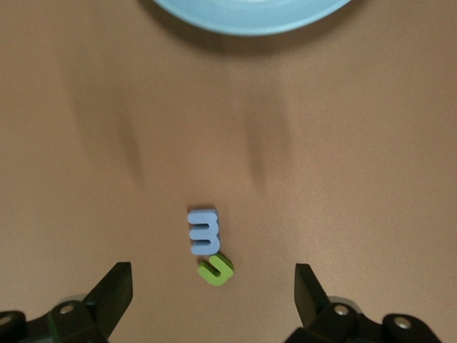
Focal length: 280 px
Is the blue plate near 232,17 less than 0.073m from the gripper's fingertips?
Answer: No
